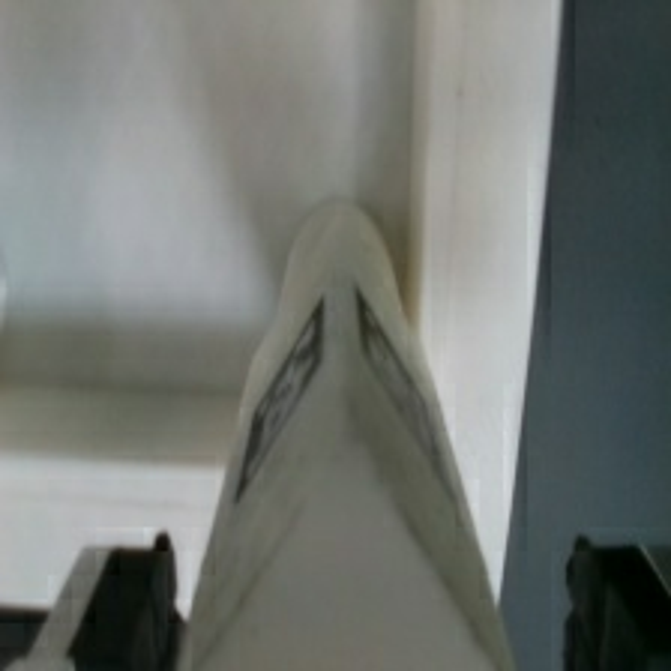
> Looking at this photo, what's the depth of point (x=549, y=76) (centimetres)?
Roughly 10.3 centimetres
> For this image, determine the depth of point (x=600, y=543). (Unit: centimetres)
Roughly 16.0 centimetres
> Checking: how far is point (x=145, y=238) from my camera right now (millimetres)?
Roughly 136 millimetres
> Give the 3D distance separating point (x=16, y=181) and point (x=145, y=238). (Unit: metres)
Roughly 0.036 metres
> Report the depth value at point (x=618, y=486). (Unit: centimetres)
Roughly 15.6 centimetres
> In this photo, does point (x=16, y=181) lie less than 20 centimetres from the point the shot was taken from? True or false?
True
